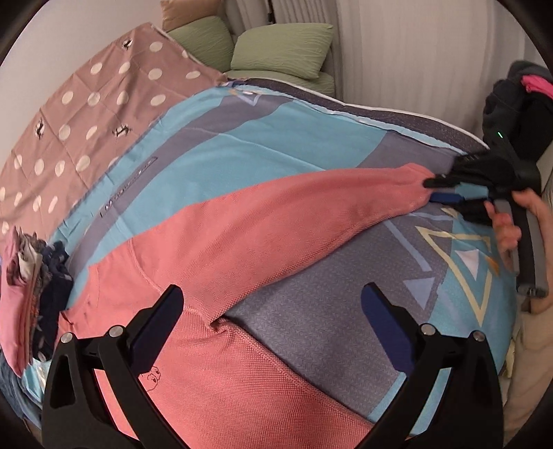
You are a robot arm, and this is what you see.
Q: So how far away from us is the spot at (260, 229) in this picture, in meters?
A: That's 0.197 m.
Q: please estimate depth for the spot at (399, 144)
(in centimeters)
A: Close to 29.8 cm.
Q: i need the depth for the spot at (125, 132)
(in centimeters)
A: Approximately 58.8 cm.
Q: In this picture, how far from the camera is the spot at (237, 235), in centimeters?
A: About 19.6 cm.
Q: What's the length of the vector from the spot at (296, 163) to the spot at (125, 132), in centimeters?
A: About 71.3 cm.
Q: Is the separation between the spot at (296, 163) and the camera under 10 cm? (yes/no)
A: no
